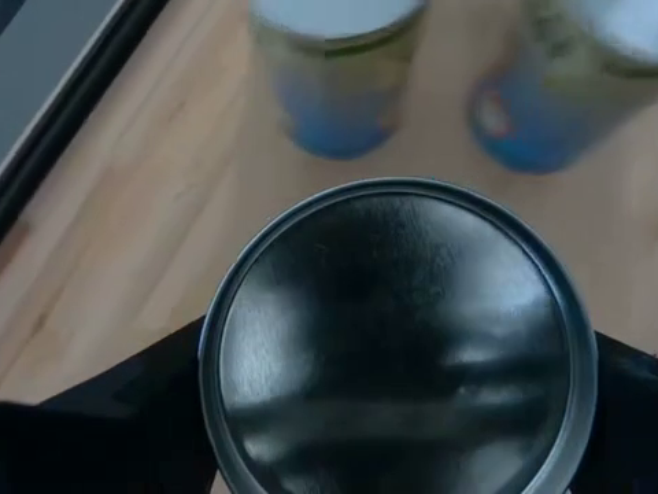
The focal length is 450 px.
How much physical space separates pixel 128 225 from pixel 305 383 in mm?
336

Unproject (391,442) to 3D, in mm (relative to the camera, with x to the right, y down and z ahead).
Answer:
(11, 34, 77)

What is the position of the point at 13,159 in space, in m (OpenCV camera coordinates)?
(-0.258, -0.071, 0.372)

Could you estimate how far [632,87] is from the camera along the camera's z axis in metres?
0.140

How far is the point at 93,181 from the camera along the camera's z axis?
381 millimetres

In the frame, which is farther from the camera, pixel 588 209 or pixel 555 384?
pixel 588 209

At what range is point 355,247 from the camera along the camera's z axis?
0.281 feet

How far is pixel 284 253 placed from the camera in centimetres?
8.7

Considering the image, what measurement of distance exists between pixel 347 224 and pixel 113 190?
13.71 inches

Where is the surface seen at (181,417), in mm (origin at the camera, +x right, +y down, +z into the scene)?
(-24, 28, 72)

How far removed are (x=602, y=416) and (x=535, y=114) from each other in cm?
14.2

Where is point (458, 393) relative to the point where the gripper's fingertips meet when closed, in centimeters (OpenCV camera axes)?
(0.8, 0.6, -3.1)

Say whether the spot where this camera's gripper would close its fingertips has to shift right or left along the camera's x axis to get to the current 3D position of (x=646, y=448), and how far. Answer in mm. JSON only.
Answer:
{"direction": "right", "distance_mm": 32}

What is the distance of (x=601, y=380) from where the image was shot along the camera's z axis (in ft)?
0.241

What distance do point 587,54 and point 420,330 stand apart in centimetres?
11.7

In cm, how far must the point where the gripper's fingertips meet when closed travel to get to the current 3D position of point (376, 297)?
2.8

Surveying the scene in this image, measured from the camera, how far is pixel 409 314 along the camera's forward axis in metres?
0.082

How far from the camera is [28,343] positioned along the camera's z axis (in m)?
0.353

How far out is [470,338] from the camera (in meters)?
0.079

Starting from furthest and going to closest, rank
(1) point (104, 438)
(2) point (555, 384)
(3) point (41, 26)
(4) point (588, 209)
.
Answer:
(3) point (41, 26), (4) point (588, 209), (2) point (555, 384), (1) point (104, 438)

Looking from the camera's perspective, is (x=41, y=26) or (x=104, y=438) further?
(x=41, y=26)

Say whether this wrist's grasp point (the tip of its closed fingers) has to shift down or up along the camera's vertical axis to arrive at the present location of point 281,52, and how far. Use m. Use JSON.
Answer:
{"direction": "up", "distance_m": 0.082}

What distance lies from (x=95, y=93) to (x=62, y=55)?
4.3cm

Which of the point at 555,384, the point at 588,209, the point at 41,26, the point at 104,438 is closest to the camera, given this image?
the point at 104,438

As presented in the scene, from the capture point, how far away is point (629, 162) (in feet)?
1.188

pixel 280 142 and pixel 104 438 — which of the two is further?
pixel 280 142

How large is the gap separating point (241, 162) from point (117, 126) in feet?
0.374
